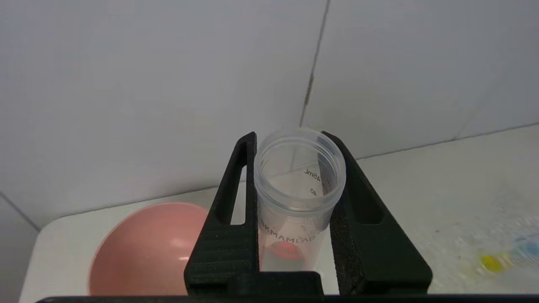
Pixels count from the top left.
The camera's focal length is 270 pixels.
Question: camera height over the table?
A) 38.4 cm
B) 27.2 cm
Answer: A)

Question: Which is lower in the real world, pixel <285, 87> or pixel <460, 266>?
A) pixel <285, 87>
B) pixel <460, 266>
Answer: B)

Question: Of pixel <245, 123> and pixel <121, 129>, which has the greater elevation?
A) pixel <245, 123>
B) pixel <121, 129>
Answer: B)

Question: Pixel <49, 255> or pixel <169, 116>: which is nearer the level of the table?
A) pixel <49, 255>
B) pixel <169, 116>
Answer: A)

